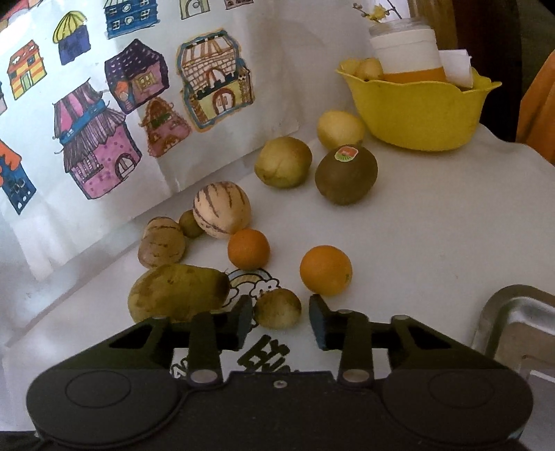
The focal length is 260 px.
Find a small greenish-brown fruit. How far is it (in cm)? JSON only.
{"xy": [277, 308], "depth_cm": 14.7}
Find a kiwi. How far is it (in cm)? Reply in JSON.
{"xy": [346, 174], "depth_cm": 21.1}
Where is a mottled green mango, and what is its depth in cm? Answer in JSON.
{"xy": [178, 292], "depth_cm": 14.8}
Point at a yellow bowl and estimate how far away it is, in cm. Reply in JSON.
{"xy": [416, 115], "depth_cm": 22.2}
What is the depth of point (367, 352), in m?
0.068
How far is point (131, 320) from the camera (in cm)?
19.3
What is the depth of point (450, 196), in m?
0.213
